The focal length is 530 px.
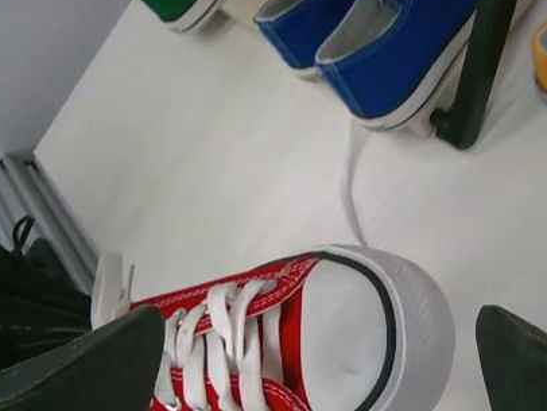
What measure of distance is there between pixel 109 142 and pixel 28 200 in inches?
6.39

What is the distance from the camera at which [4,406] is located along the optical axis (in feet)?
0.260

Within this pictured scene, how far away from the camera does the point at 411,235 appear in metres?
0.390

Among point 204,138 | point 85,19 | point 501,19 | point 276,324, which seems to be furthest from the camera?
point 85,19

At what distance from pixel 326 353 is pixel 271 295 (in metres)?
0.035

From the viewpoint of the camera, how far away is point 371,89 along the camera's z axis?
14.16 inches

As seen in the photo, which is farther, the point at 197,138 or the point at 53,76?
the point at 53,76

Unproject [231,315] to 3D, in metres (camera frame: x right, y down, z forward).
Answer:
(-0.017, 0.045, 0.217)

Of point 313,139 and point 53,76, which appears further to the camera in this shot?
point 53,76

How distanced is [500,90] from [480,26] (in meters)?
0.074

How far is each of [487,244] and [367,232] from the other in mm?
97

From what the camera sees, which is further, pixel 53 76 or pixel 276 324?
pixel 53 76

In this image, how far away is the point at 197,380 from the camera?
219 millimetres

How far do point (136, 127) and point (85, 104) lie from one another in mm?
129

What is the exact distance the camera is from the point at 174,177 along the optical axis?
580mm

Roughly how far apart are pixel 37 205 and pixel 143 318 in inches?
25.92

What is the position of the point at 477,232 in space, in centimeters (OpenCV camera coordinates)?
(14.4, 1.9, 35.9)

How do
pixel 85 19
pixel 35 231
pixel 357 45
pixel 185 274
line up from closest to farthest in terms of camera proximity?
pixel 357 45
pixel 185 274
pixel 35 231
pixel 85 19

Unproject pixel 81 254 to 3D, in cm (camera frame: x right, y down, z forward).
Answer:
(-22.3, 5.8, 64.2)

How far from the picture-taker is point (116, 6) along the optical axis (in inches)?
31.53

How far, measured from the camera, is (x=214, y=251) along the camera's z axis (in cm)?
51.0

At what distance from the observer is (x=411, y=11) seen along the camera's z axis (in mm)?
346

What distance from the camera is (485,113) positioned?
384mm
